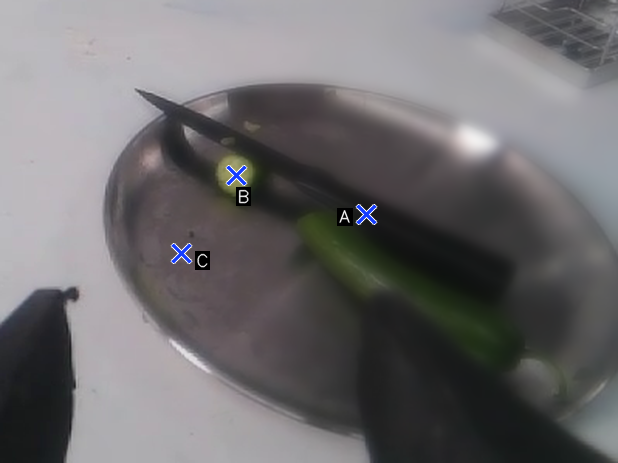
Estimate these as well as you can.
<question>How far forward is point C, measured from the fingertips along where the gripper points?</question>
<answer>21.0 cm.</answer>
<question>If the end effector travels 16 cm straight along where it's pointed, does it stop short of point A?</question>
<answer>Yes.</answer>
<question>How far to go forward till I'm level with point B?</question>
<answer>26.1 cm.</answer>
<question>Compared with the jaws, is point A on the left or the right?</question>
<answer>Right.</answer>
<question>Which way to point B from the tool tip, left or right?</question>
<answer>Right.</answer>
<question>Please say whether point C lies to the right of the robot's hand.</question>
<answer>No.</answer>
